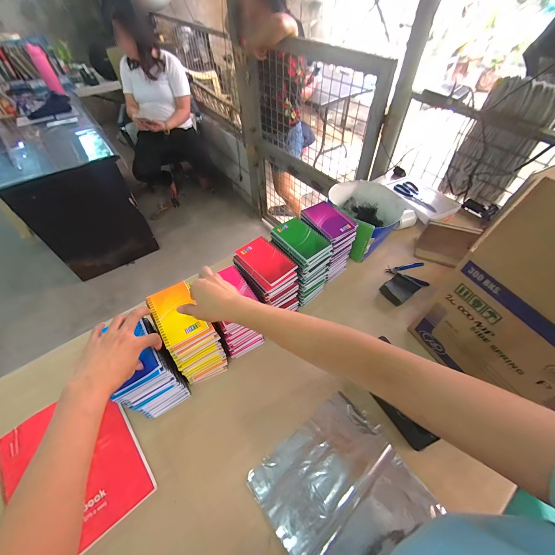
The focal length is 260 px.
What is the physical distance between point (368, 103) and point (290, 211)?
3.910 ft

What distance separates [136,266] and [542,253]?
251.6 cm

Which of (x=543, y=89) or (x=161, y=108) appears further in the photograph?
(x=161, y=108)

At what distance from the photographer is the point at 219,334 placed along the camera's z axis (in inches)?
21.14

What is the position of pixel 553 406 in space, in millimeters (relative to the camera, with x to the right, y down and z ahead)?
(463, 216, 437)

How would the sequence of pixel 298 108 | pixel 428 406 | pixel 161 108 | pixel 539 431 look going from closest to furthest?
1. pixel 539 431
2. pixel 428 406
3. pixel 298 108
4. pixel 161 108

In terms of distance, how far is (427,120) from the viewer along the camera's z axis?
108.8cm

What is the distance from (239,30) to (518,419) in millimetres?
2262

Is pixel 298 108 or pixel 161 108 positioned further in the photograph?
pixel 161 108

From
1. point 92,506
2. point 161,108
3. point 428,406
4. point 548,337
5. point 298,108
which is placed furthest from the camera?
point 161,108

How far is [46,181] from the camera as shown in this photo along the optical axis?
5.436 feet

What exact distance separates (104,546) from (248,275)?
1.717 feet

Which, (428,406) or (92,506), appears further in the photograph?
(92,506)

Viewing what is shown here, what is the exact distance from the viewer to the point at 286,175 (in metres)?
1.991

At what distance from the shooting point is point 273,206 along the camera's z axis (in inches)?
95.75

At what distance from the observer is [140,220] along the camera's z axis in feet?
7.005

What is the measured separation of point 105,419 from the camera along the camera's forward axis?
1.940ft

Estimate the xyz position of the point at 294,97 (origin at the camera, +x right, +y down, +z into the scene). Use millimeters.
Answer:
(106, -1129, 1630)

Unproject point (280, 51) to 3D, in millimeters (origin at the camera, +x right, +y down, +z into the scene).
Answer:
(15, -1254, 1443)

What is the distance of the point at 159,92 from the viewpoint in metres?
2.191

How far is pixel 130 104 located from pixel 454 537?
2.926 meters

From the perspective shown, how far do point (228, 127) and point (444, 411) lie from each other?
287.2 cm

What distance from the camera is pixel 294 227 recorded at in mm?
681
